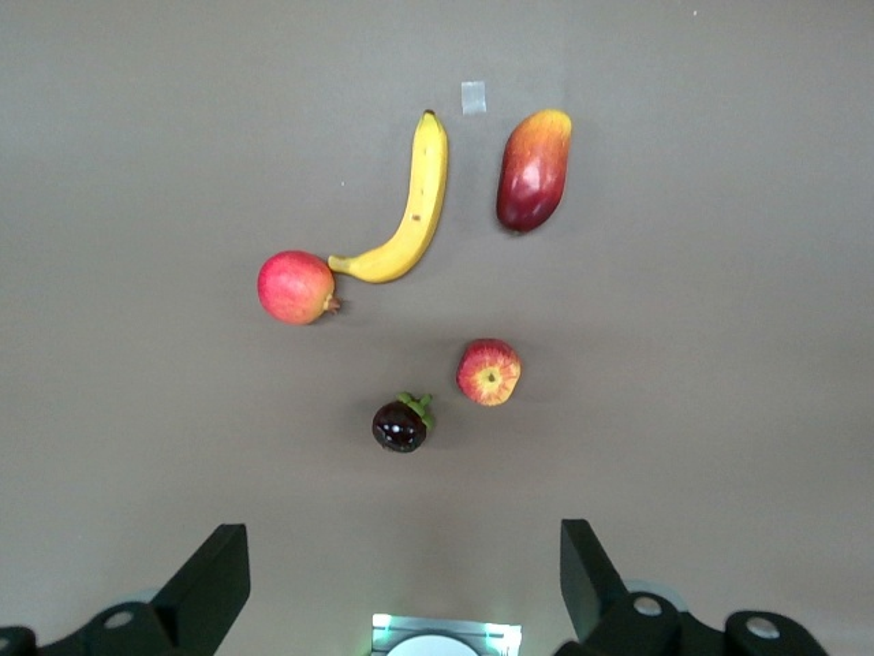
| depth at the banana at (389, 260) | 553 mm |
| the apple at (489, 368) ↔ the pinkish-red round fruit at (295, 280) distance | 215 mm |
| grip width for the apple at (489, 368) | 62 mm |
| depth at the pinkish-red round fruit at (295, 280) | 529 mm |
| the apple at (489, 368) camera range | 544 mm |
